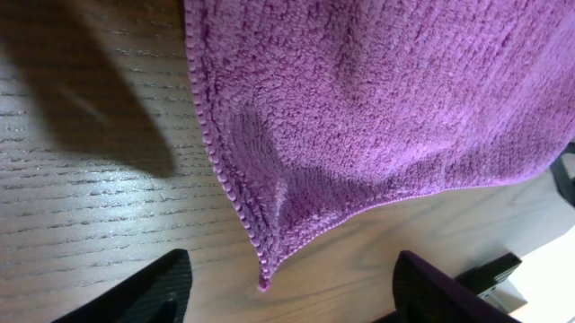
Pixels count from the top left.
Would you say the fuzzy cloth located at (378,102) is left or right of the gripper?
To reach the fuzzy cloth located at (378,102), the hand has to go right.

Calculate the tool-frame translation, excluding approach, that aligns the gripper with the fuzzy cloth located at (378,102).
To center the fuzzy cloth located at (378,102) on the tool axis, the gripper moves 0.040 m to the right and 0.039 m up.

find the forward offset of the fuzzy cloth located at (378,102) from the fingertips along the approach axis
For the fingertips to be even with the fuzzy cloth located at (378,102), the arm must advance 0.056 m.

